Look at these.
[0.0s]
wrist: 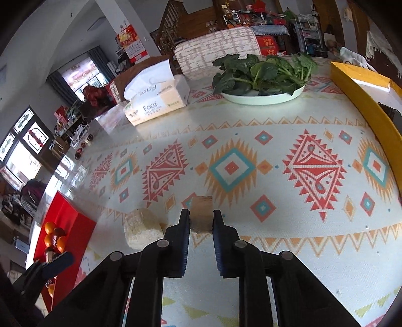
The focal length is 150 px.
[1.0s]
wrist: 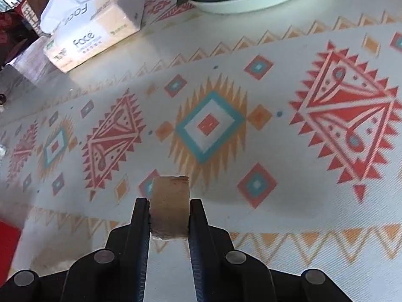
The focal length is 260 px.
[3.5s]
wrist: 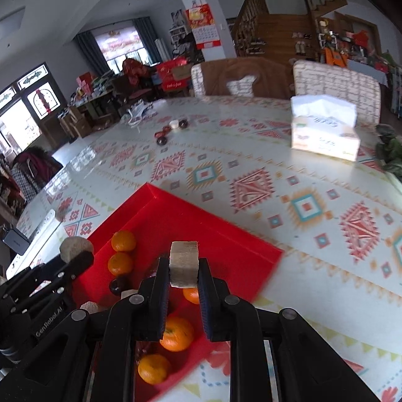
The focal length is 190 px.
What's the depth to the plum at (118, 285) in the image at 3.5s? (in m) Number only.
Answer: 0.213
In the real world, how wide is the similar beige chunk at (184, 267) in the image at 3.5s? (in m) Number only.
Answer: 0.017
